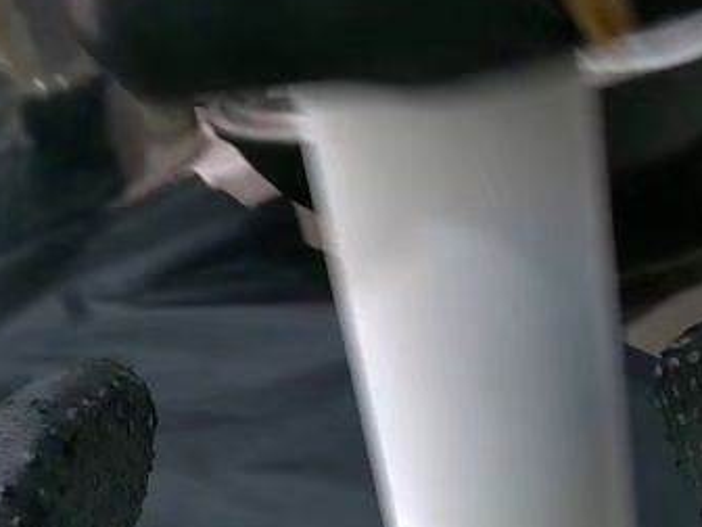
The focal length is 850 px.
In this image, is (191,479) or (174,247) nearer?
(191,479)

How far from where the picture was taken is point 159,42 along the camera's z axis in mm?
88

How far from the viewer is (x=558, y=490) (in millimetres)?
114

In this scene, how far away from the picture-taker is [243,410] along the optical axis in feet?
1.147

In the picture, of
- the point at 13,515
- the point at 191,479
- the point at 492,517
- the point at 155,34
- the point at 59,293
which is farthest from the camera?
the point at 59,293

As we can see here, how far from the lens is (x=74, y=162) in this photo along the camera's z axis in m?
0.696

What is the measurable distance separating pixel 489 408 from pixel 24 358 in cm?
38.1

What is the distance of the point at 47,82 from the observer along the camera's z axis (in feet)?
2.291

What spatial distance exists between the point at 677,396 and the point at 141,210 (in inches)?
22.09

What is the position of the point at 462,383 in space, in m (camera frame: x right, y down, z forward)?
(0.014, 0.015, 0.108)

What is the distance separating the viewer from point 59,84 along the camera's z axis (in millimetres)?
705

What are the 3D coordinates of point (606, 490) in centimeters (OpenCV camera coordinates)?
(3.6, 3.2, 11.8)

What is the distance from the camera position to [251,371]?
376mm

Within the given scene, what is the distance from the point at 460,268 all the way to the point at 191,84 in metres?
0.037

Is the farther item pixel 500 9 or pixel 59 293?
pixel 59 293

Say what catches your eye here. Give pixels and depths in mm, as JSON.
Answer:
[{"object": "leg", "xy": [492, 431], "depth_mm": 110}]

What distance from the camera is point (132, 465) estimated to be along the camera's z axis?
3.60 inches

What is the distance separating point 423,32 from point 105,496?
54mm
